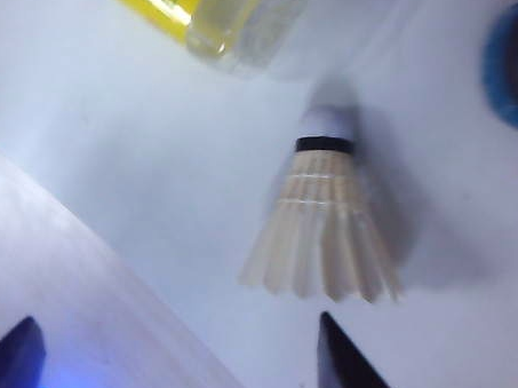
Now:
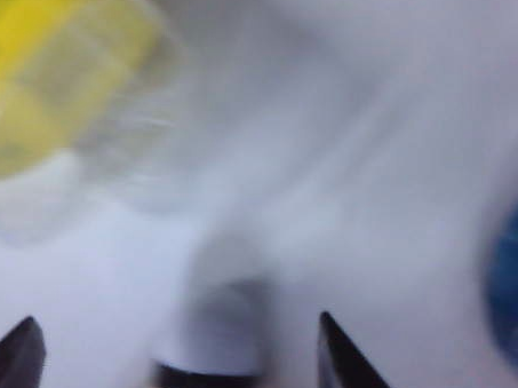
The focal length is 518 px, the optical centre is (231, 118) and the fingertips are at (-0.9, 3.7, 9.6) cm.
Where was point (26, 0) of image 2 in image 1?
out of view
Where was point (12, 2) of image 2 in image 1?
out of view
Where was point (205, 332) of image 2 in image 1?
[323, 117]
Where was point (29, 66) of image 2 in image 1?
out of view
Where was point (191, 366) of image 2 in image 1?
[317, 133]
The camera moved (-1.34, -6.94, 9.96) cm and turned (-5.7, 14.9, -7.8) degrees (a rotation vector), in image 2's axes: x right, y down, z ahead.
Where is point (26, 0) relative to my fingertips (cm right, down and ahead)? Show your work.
Match in image 1: out of view, so can't triangulate
Depth by eye ≈ 9.4 cm
Right of the camera = (x - centre x) * depth / focal length = (26 - 231) * 9.4 / 518 = -3.7 cm
Down from the camera = (y - centre y) * depth / focal length = (0 - 118) * 9.4 / 518 = -2.1 cm
Offset = (right, down, depth) - fingertips = (-3.7, -2.1, 9.4) - (-0.9, 3.7, 9.6) = (-2.8, -5.8, -0.2) cm
Is that point where the fingertips would close? no
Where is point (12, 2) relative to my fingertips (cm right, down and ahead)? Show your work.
Match in image 1: out of view, so can't triangulate
Depth by eye ≈ 9.4 cm
Right of the camera = (x - centre x) * depth / focal length = (12 - 231) * 9.4 / 518 = -4.0 cm
Down from the camera = (y - centre y) * depth / focal length = (2 - 118) * 9.4 / 518 = -2.1 cm
Offset = (right, down, depth) - fingertips = (-4.0, -2.1, 9.4) - (-0.9, 3.7, 9.6) = (-3.1, -5.8, -0.2) cm
Is that point where the fingertips would close? no
